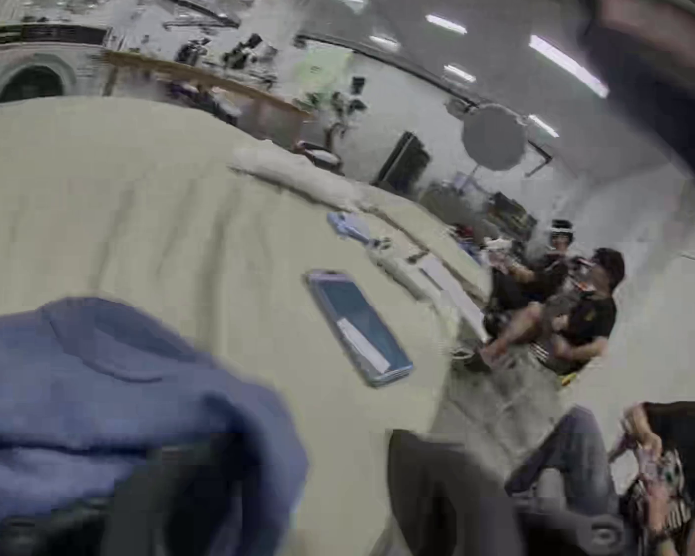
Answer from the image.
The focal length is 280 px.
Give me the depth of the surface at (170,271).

212 mm.

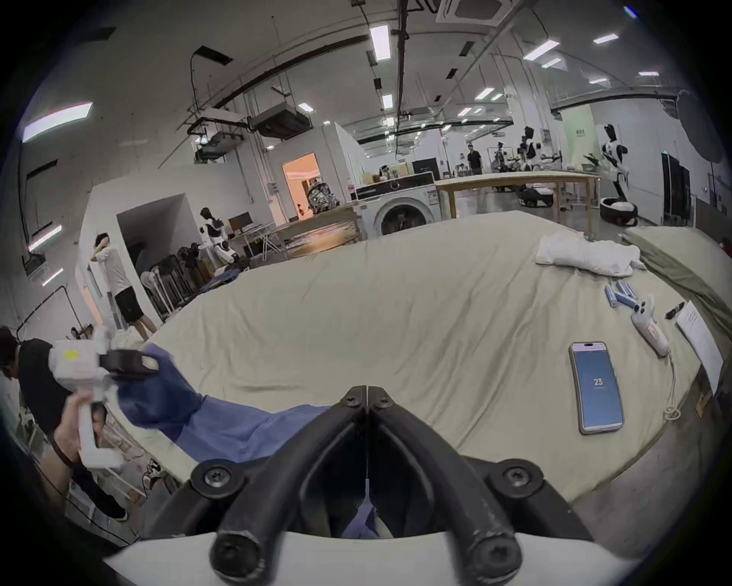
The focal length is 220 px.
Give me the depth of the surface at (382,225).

1628 mm.

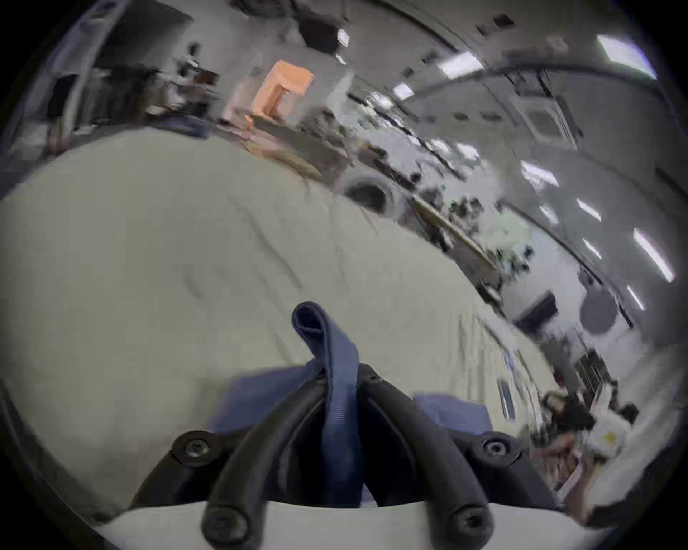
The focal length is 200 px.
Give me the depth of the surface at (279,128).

1211 mm.

